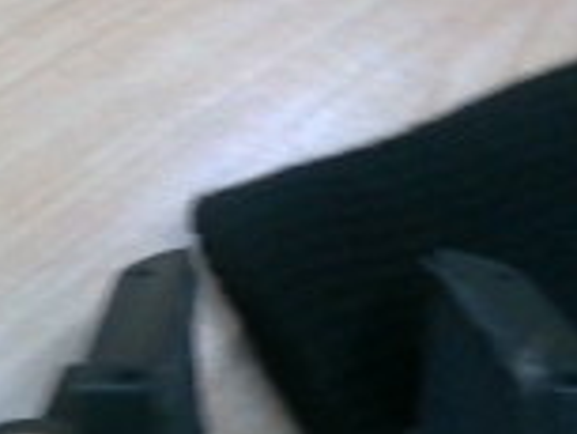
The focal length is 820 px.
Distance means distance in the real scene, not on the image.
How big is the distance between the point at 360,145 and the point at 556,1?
0.052 metres

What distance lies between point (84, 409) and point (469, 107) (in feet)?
0.266

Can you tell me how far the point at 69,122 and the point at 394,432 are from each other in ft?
0.246

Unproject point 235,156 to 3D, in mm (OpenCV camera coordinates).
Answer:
(-9, -9, 132)

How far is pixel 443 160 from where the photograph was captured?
0.116 meters

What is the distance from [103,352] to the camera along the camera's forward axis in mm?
77

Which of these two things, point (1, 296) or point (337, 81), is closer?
point (1, 296)

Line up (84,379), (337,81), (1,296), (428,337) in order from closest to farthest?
(84,379), (428,337), (1,296), (337,81)

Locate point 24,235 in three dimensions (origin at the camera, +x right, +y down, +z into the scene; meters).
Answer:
(-0.040, 0.003, 0.122)

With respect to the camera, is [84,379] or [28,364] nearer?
[84,379]

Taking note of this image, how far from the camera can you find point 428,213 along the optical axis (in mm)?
109

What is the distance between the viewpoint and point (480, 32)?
15.1 centimetres

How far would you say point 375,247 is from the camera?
10.3 centimetres

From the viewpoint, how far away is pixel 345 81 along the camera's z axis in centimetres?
14.2

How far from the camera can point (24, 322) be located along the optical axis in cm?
11.4

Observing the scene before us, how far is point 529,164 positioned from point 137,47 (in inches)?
2.68

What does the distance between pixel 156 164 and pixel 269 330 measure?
44 millimetres

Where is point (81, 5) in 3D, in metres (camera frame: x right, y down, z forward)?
(-0.037, -0.037, 0.147)

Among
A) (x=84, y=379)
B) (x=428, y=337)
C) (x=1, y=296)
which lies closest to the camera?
(x=84, y=379)

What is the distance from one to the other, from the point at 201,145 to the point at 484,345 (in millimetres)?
66

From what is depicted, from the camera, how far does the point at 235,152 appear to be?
13.2 centimetres

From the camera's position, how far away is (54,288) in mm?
118

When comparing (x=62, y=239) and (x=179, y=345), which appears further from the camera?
(x=62, y=239)
